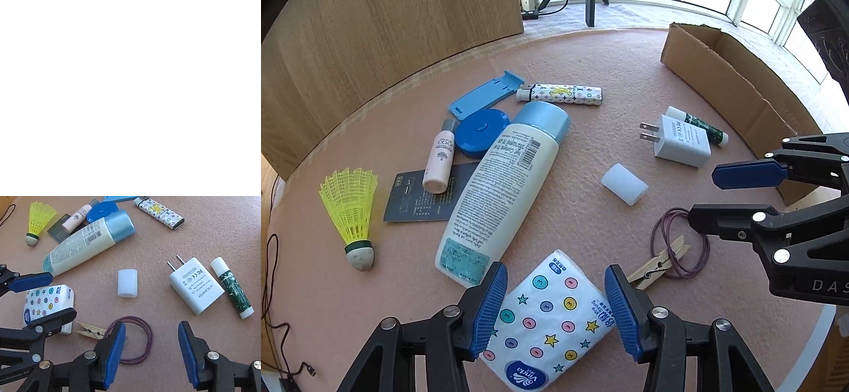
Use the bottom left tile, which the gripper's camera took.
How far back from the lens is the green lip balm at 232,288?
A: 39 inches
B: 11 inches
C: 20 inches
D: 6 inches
D
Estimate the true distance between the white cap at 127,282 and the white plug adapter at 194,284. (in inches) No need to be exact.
3 inches.
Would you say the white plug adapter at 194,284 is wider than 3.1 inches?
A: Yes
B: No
B
